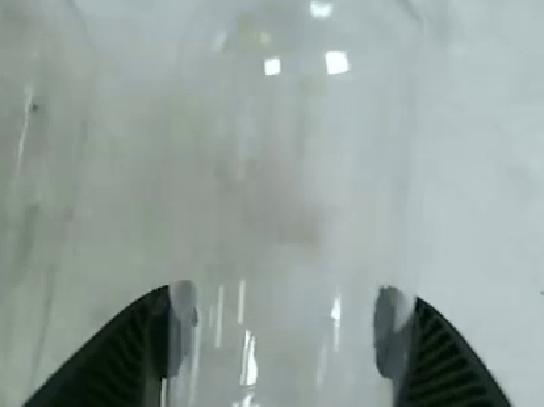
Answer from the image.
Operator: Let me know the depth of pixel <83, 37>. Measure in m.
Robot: It's 0.138 metres away.
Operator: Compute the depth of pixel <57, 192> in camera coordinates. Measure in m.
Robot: I'd say 0.147 metres.
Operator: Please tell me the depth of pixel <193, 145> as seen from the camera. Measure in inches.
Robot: Its depth is about 5.7 inches.
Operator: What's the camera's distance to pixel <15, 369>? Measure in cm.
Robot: About 16.2 centimetres.
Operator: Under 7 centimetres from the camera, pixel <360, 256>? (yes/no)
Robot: no
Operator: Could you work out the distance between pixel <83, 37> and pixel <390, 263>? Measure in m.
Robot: 0.092 metres
